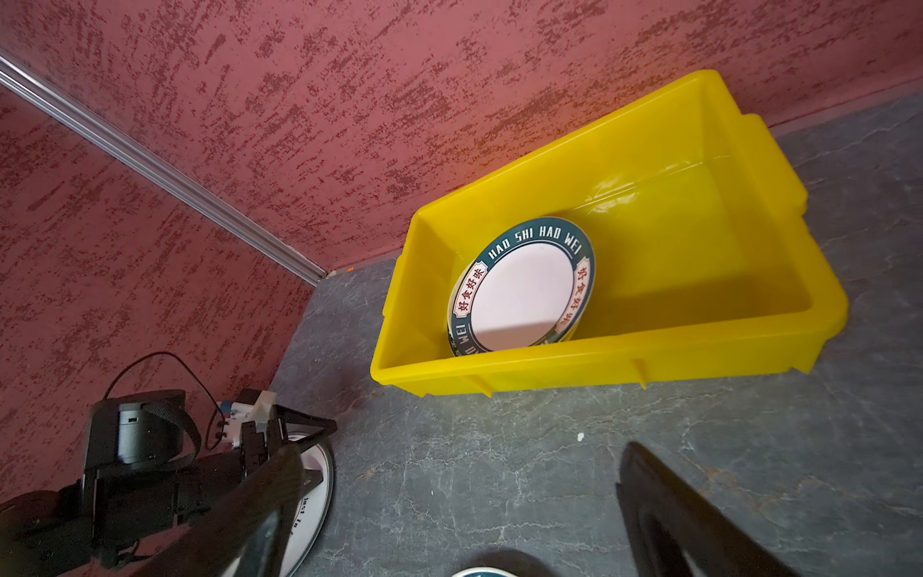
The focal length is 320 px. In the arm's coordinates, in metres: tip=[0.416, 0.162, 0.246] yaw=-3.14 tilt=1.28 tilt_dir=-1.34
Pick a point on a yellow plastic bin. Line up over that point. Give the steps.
Yellow plastic bin: pixel (719, 297)
Spot straight below the gripper: (646, 548)
Offset right in the picture ≈ 0.117 m
Offset up in the picture ≈ 0.154 m
Picture right, in the arm's axes = (cos(yaw), sin(yaw)) = (cos(-3.14), sin(-3.14)) = (-1.000, -0.002)
Picture up, in the arm's axes = (-sin(yaw), cos(yaw)) = (0.002, -1.000)
Move = offset right × picture right + offset up × picture up = 0.117 × (-1.000, -0.002) + 0.154 × (0.002, -1.000) = (-0.117, -0.154) m
Target = tip + move = (0.416, 0.162) + (-0.117, -0.154) = (0.299, 0.008) m
Distance to move = √((-0.117)² + (-0.154)²) = 0.193 m
Lined up before moving (within 0.02 m)? 0.193 ≥ 0.02, so no
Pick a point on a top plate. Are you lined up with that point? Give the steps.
Top plate: pixel (520, 295)
Spot straight below the gripper: (646, 548)
Offset right in the picture ≈ -0.045 m
Offset up in the picture ≈ 0.208 m
Picture right, in the arm's axes = (cos(yaw), sin(yaw)) = (cos(-3.14), sin(-3.14)) = (-1.000, -0.002)
Picture up, in the arm's axes = (-sin(yaw), cos(yaw)) = (0.002, -1.000)
Move = offset right × picture right + offset up × picture up = -0.045 × (-1.000, -0.002) + 0.208 × (0.002, -1.000) = (0.045, -0.208) m
Target = tip + move = (0.416, 0.162) + (0.045, -0.208) = (0.461, -0.046) m
Distance to move = √(0.045² + (-0.208)²) = 0.213 m
Lined up (within 0.02 m)? 0.213 ≥ 0.02, so no
